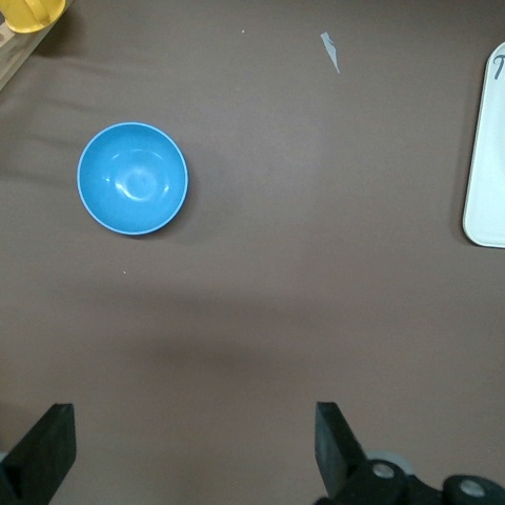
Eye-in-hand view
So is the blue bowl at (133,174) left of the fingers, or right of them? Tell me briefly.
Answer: Should be left.
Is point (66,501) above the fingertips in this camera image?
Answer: No.
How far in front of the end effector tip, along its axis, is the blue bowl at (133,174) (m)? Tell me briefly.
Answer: The blue bowl at (133,174): 0.378 metres.
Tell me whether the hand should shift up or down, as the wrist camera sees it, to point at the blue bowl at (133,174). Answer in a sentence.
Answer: Shift up, then it points at the blue bowl at (133,174).
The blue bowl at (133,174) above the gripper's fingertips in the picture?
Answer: Yes.
